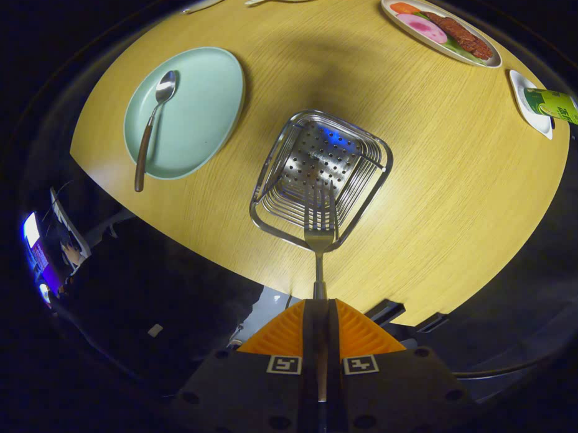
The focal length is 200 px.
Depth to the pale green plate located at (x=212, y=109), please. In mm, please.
204 millimeters
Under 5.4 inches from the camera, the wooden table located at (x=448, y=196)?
No
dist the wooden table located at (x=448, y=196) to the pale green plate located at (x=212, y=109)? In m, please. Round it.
0.32 meters
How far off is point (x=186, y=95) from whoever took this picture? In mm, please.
198 millimeters
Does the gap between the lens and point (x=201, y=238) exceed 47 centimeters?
No
